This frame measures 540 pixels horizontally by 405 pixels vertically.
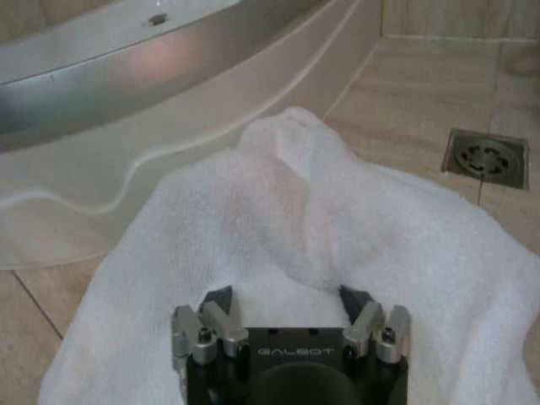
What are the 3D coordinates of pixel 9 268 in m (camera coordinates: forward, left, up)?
(0.457, 0.442, -0.077)

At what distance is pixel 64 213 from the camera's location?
39.5cm

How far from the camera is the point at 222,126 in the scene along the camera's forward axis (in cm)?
41.7

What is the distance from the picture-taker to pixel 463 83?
53.9 cm

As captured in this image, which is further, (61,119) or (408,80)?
(408,80)

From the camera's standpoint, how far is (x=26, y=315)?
15.60 inches

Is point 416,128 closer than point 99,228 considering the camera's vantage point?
No

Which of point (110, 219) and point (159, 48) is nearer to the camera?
point (159, 48)

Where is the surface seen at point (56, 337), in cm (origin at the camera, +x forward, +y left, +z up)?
(36.5, 29.2, -13.1)

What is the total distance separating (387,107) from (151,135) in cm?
42.5

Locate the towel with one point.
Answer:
(312,244)

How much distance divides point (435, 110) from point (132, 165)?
52.0 cm

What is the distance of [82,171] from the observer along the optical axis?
37.5 cm

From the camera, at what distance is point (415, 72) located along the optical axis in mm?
595

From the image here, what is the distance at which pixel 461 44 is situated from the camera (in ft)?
2.096

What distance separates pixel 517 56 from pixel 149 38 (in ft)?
2.280

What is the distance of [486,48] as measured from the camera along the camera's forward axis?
0.608 metres

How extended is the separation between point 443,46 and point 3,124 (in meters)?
0.827
